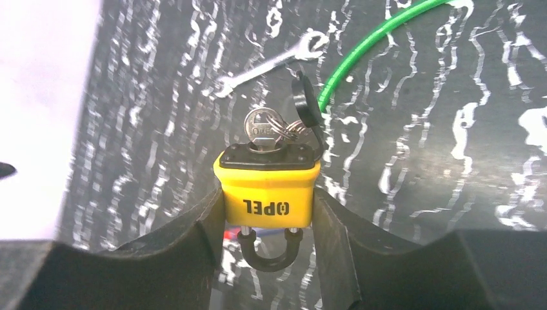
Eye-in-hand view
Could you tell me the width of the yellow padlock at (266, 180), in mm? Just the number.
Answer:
43
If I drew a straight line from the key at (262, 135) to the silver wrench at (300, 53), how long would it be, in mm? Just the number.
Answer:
260
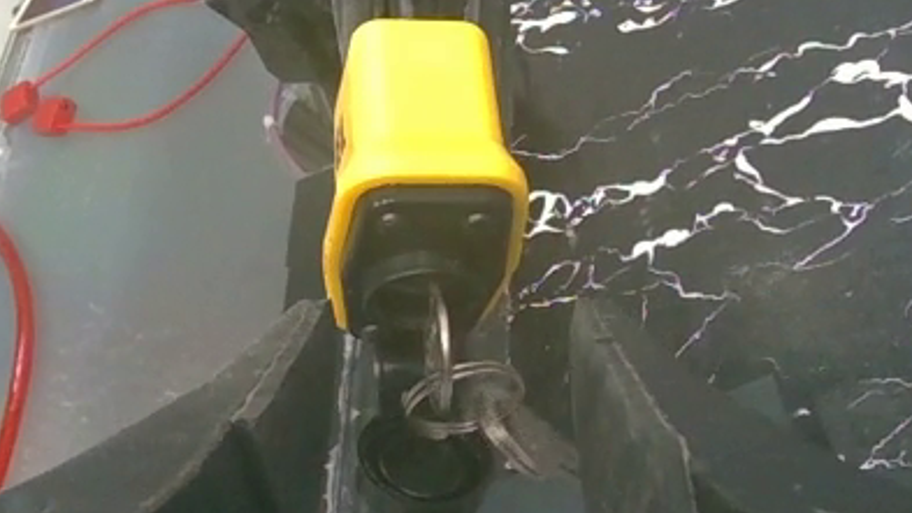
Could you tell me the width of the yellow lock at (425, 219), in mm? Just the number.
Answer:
27
